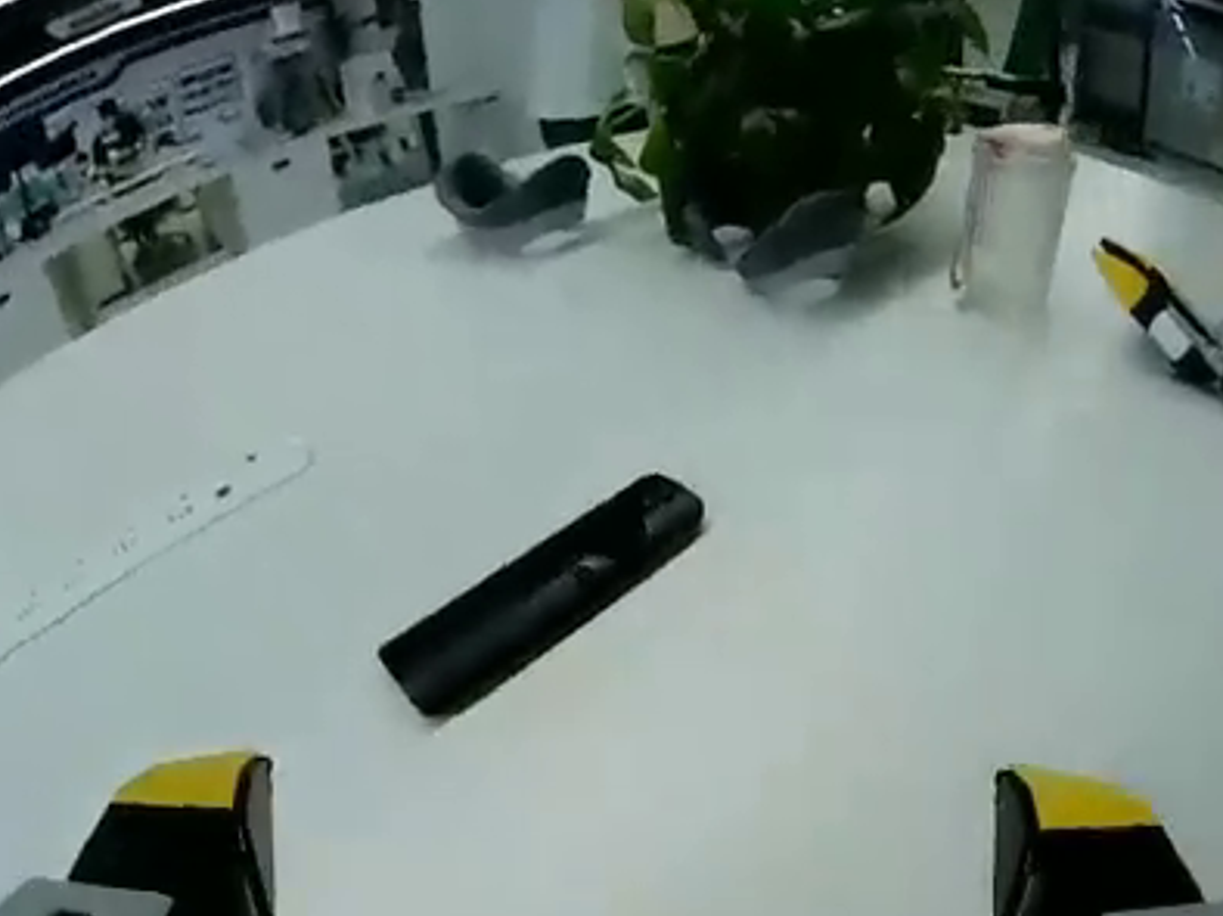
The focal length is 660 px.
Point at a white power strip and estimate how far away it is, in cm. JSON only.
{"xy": [125, 557], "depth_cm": 29.4}
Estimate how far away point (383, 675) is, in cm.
23.6
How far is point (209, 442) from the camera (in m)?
0.387
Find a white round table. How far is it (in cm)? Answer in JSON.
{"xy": [855, 672], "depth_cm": 22.5}
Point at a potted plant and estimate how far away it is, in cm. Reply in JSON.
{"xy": [808, 82], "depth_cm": 45.6}
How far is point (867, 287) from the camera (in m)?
0.498
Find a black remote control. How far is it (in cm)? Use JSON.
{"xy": [544, 591], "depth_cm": 25.3}
